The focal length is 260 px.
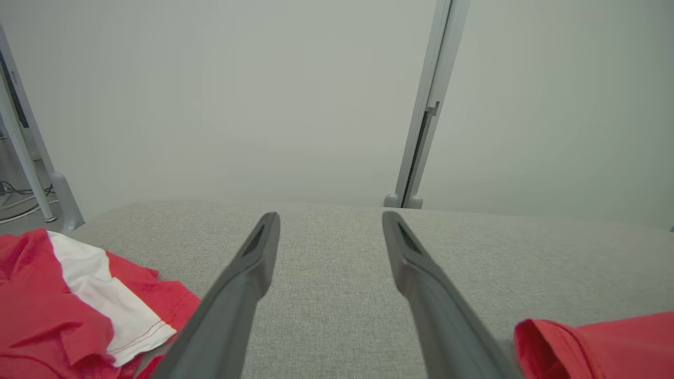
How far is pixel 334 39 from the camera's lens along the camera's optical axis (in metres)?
0.57

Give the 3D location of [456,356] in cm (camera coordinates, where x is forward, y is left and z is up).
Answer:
(5.5, -2.6, -3.4)

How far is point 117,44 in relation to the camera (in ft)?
1.80

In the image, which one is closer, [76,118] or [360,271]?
[360,271]

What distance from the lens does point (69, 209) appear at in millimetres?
732

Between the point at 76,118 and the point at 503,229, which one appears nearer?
the point at 503,229

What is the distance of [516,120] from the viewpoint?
663 millimetres

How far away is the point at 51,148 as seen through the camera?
652 millimetres

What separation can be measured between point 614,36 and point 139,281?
1.01 metres

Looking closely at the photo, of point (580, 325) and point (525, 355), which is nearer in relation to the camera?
point (525, 355)

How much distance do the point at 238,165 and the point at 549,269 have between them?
2.231 feet

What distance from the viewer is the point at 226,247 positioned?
294 millimetres

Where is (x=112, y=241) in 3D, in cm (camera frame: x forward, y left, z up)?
(29.7, 26.6, -4.9)

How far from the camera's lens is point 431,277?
0.07m

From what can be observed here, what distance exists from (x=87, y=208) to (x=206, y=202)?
0.65m

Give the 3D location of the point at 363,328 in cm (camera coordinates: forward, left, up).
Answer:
(21.4, -2.2, -10.8)

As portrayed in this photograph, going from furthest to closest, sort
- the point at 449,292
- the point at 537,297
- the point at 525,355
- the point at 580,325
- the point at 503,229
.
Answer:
the point at 503,229 > the point at 537,297 > the point at 580,325 > the point at 525,355 > the point at 449,292

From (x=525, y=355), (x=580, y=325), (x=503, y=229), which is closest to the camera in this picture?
(x=525, y=355)

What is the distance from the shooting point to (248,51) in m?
0.57

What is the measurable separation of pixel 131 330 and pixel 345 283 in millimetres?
176

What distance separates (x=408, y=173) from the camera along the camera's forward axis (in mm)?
737

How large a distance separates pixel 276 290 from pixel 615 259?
465mm

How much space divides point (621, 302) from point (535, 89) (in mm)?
562
